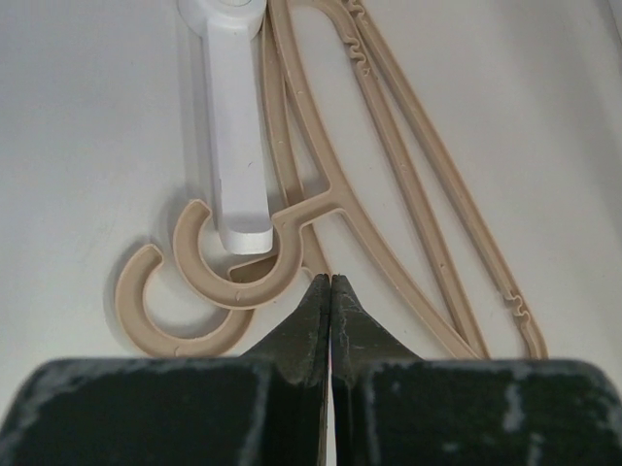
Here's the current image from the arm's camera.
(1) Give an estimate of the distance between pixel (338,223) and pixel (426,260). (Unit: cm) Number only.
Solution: 8
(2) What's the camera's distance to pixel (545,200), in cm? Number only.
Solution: 38
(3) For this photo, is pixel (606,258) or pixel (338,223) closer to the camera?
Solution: pixel (338,223)
